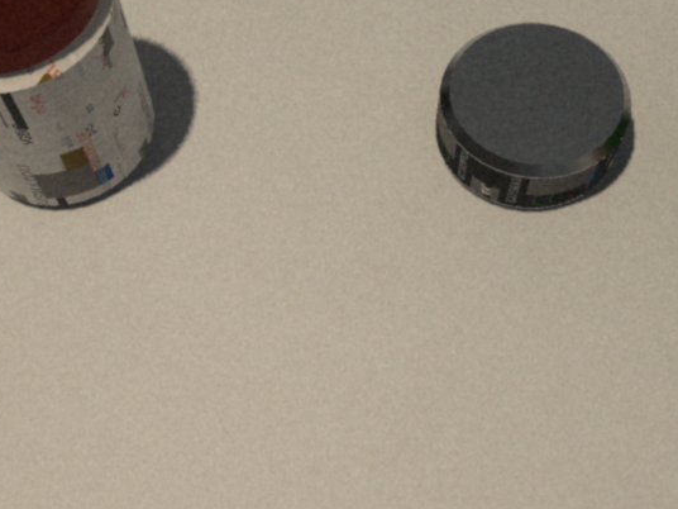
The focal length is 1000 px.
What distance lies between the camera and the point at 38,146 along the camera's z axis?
42.3 cm

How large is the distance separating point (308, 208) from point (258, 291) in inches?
1.90

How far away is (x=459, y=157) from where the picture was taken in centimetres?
45.7

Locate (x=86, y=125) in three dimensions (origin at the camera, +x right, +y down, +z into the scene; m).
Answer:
(-0.108, -0.055, 0.426)

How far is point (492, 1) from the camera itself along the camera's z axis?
0.52 metres

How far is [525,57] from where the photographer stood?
46.4cm

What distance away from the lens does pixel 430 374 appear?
433 mm

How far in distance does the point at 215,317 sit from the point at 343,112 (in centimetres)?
12.4

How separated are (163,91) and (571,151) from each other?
20.2cm

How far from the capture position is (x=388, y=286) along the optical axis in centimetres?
45.2

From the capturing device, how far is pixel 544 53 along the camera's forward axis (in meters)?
0.47

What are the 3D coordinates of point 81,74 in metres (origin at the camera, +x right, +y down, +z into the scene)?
(-0.104, -0.073, 0.401)

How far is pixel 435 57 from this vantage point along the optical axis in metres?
0.51
